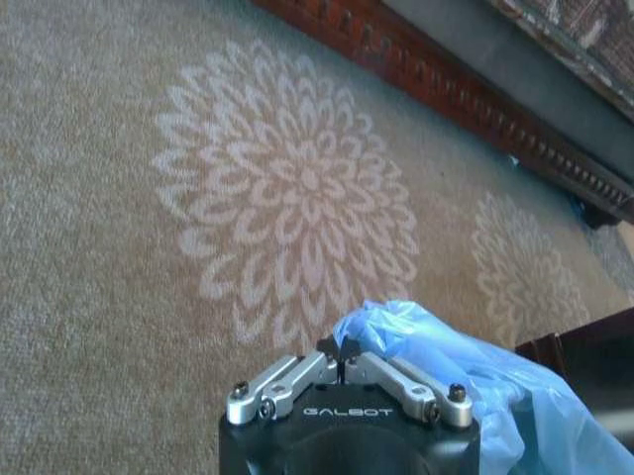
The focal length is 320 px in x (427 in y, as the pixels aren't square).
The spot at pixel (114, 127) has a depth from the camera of 39 cm.
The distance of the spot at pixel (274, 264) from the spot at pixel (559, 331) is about 68 cm.
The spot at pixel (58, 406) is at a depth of 27 cm.
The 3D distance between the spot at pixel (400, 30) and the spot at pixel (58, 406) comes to 57 cm.
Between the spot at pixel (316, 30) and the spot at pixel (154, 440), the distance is 46 cm.
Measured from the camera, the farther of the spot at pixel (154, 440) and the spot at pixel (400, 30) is the spot at pixel (400, 30).
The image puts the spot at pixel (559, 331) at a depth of 73 cm.
